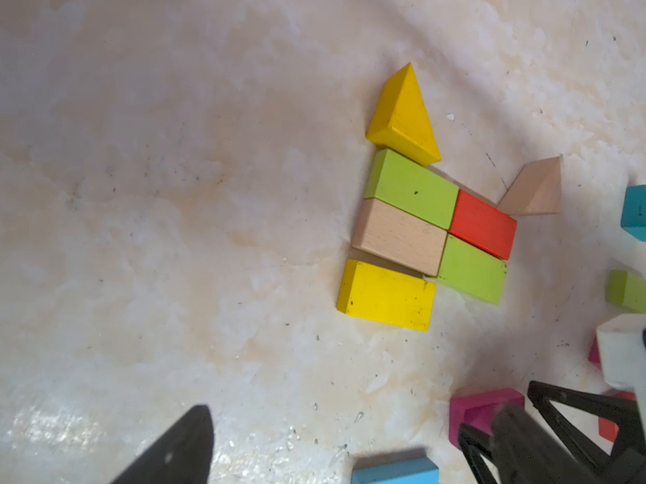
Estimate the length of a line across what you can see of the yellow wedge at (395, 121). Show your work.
Physical span: about 3.7 cm
Edges: (367, 131), (427, 111)
Span in pixels = sqrt((427 - 367)^2 + (131 - 111)^2) = 63 px
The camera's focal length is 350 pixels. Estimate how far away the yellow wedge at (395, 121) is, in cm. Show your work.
Distance from the camera = focal length * physical span / span in pixels = 350 * 3.7 / 63 = 20.6 cm
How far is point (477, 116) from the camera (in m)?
0.265
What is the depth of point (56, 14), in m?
0.156
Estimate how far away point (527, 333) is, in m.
0.286
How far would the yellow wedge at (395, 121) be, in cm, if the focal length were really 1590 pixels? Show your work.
Distance from the camera = focal length * physical span / span in pixels = 1590 * 3.7 / 63 = 93.4 cm
